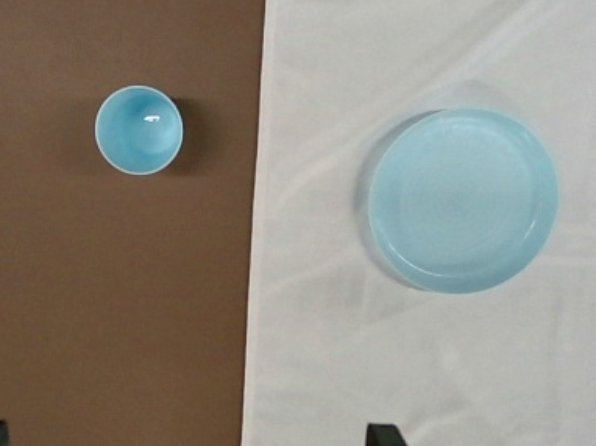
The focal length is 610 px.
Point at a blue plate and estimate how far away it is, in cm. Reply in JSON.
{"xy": [464, 195], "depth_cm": 60.2}
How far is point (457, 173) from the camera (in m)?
0.598
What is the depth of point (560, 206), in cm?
60.5
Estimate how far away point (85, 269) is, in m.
0.635
